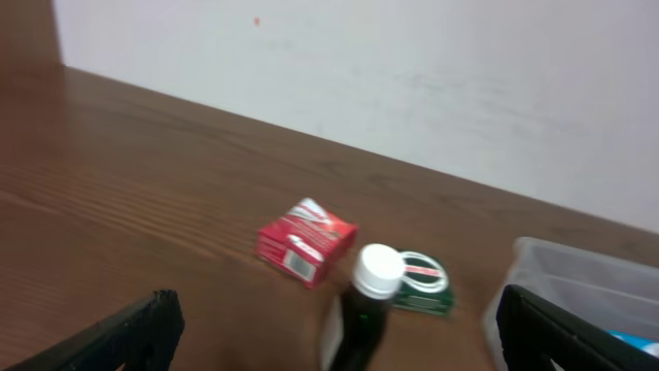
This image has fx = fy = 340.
1. Tell me which is closer to the gripper's fingertips, the red box at (x=305, y=240) or the bottle at (x=355, y=324).
[A] the bottle
[B] the red box
[A] the bottle
2. For a robot that picked up the red box at (x=305, y=240), which way would it carry it to reach the green packet at (x=424, y=295), left or right in the frame?
[A] right
[B] left
[A] right
3. Does the white cap at (x=378, y=273) have to move farther from or closer to the camera to get to the red box at (x=305, y=240)?
[A] farther
[B] closer
[A] farther
4. Which way in the frame, right or left, does the white cap at (x=378, y=273) need to be nudged to align with the gripper?
[A] right
[B] left
[B] left
